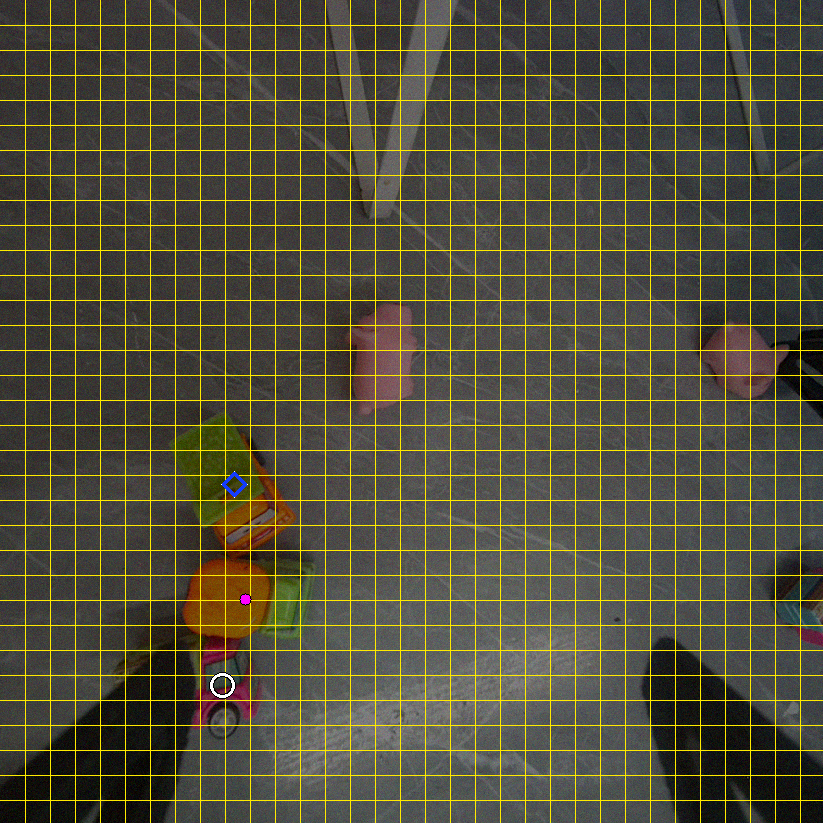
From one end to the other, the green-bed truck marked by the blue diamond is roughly 5.2 cm.
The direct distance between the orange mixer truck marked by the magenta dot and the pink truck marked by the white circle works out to 3.4 cm.
